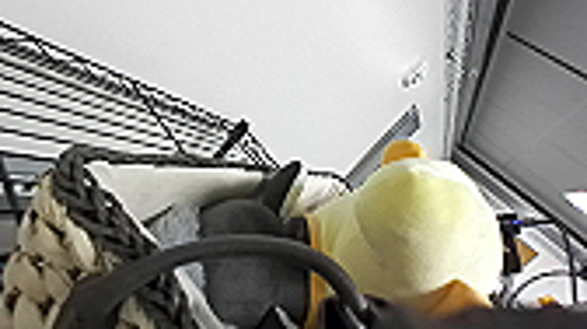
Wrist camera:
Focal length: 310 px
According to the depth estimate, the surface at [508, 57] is 2.00m from the camera.
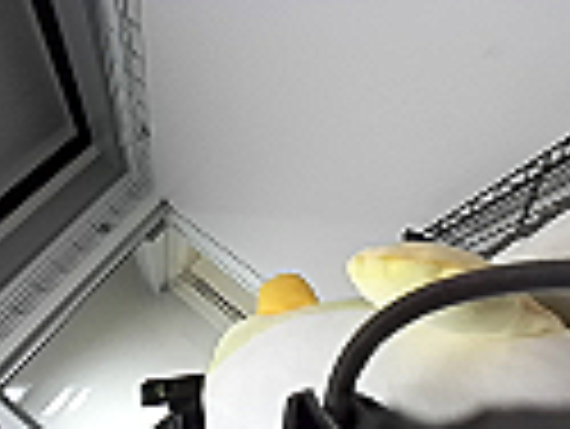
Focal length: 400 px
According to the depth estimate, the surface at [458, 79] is 0.56m from the camera.
